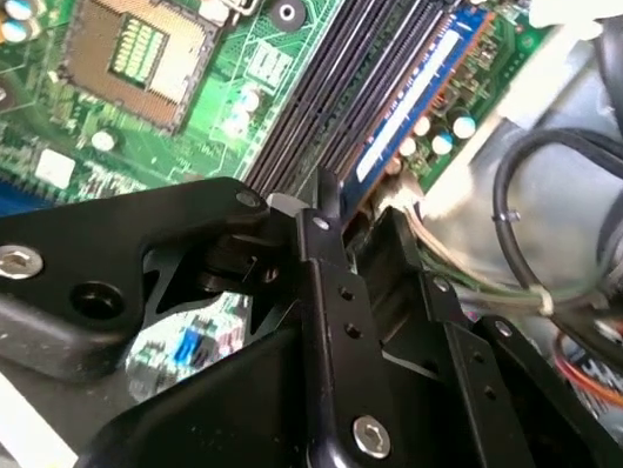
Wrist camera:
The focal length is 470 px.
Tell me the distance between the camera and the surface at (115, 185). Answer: Approximately 7.4 inches.
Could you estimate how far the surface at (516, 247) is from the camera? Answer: Approximately 7.4 inches.
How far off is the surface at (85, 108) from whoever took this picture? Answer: Approximately 6.7 inches.
